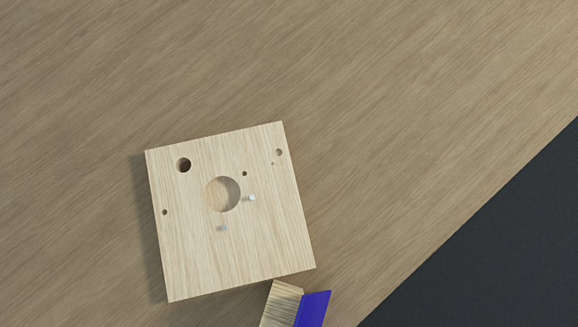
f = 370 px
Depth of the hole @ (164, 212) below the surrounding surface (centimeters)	0.8
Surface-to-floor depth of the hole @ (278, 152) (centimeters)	0.5
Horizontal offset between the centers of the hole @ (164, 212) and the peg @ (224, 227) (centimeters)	9.0
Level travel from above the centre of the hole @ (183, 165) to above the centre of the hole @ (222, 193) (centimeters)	7.2
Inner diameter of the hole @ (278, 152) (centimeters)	1.1
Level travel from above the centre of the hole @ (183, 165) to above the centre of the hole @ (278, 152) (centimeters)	14.0
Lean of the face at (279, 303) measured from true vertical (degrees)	90
